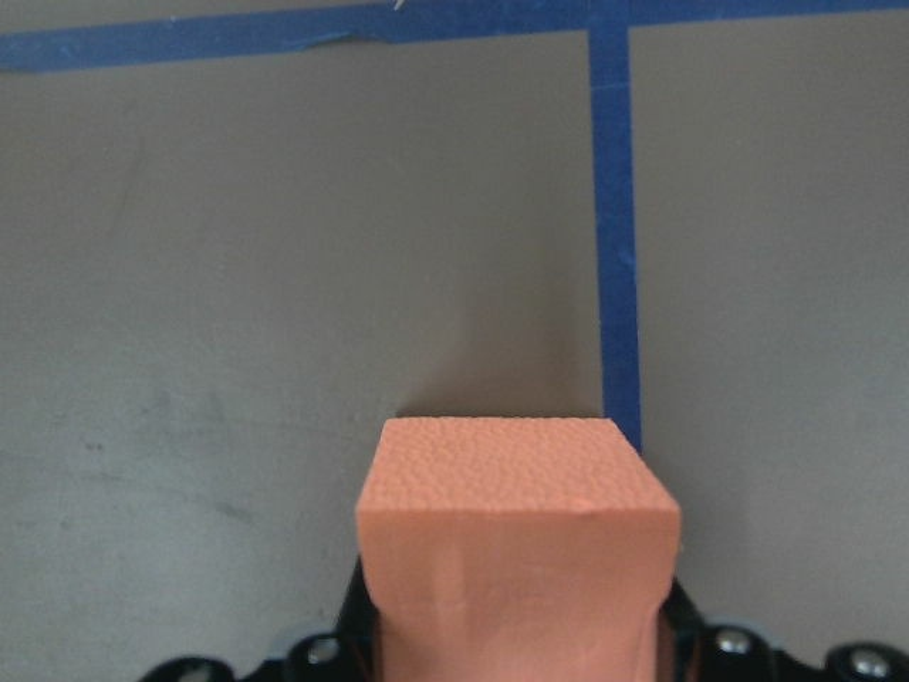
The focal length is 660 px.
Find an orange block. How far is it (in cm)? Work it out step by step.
Pixel: (519, 539)
Opposite edges: (361, 549), (676, 549)
Apparent span = 676 - 361 = 315 px
Actual span ≈ 6.0 cm
Depth = focal length * actual span / apparent span = 660 * 6.0 / 315 = 12.6 cm
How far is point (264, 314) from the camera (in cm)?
17.5
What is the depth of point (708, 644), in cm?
10.8
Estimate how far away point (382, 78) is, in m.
0.17
